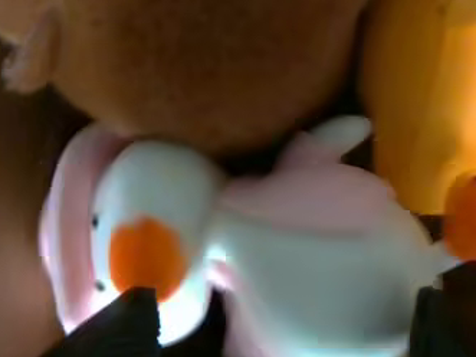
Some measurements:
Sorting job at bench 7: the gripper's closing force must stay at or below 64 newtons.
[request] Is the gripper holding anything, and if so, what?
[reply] Nothing that can be clearly seen
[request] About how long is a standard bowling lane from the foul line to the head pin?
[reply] 60 feet (about 18.3 metres)
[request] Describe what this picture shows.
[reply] A blurry close-up shows a white and pink stuffed animal with an orange nose or beak, lying beside something brown and furry-looking and something yellow-orange, with dark gripper tips at the bottom edge.
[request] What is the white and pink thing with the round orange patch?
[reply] A plush toy
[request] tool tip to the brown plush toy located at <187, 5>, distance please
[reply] The Euclidean distance from the gripper fingertips to the brown plush toy located at <187, 5> is 62 mm.
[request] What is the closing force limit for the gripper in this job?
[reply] 64 newtons
